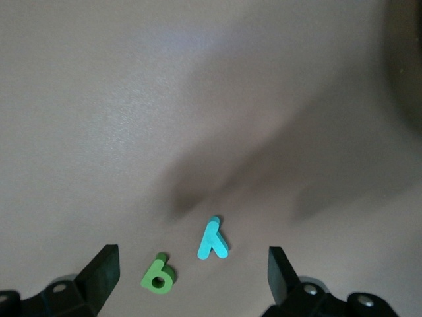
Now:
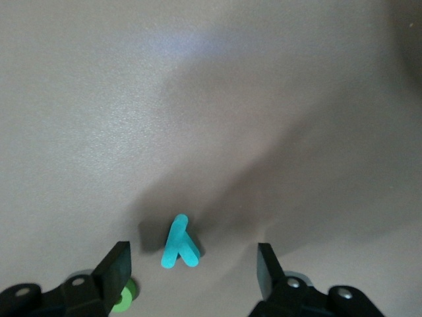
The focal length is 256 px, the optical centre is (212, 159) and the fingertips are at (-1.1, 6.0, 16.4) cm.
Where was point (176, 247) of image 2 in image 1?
[210, 243]
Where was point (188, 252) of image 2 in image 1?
[219, 246]
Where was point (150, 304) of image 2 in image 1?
[187, 289]
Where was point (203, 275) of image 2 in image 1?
[231, 265]
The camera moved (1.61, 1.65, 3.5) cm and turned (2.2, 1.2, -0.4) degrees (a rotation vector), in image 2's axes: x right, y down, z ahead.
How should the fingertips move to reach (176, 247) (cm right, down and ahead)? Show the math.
Match in image 1: (210, 243)
Lens distortion: small
Without the rotation = (210, 243) rotated by (-2.2, -1.2, 0.4) degrees = (204, 254)
Shift in x = 204 - 176 = 28 px
Pixels from centre = 204 - 212 = -8 px
Depth = (focal length * move right - pixels from centre * move ahead) / shift = (256 * 1.61 - (-8) * 3.5) / 28 = (412.16 - (-28)) / 28 = 440.16 / 28 = 15.7 cm
Right of the camera = (x - centre x) * depth / focal length = (176 - 212) * 15.7 / 256 = -2.2 cm
Down from the camera = (y - centre y) * depth / focal length = (247 - 159) * 15.7 / 256 = 5.4 cm
From the fingertips = (right, down, depth) - fingertips = (-2.2, 5.4, 15.7) - (-1.1, 6.0, 16.4) = (-1.1, -0.6, -0.7) cm
Between the fingers? yes
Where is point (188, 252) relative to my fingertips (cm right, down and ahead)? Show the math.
Match in image 1: (219, 246)
Lens distortion: small
Without the rotation = (219, 246) rotated by (-2.2, -1.2, 0.4) degrees = (213, 257)
Shift in x = 213 - 188 = 25 px
Pixels from centre = 213 - 212 = 1 px
Depth = (focal length * move right - pixels from centre * move ahead) / shift = (256 * 1.61 - 1 * 3.5) / 25 = (412.16 - 3.5) / 25 = 408.66 / 25 = 16.3 cm
Right of the camera = (x - centre x) * depth / focal length = (188 - 212) * 16.3 / 256 = -1.5 cm
Down from the camera = (y - centre y) * depth / focal length = (252 - 159) * 16.3 / 256 = 5.9 cm
From the fingertips = (right, down, depth) - fingertips = (-1.5, 5.9, 16.3) - (-1.1, 6.0, 16.4) = (-0.4, -0.1, -0.1) cm
Between the fingers? yes
